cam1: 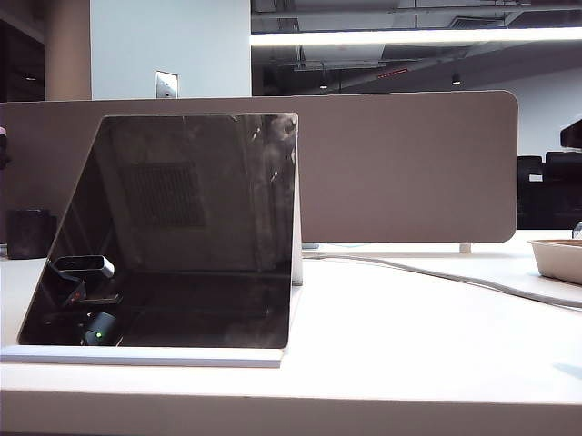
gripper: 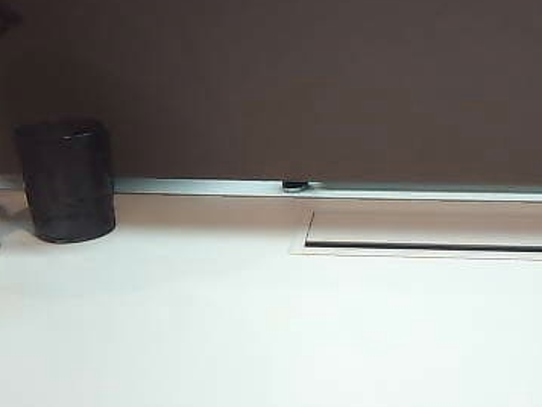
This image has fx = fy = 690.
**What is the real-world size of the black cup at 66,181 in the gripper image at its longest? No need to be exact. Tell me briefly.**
It's 111 mm long.

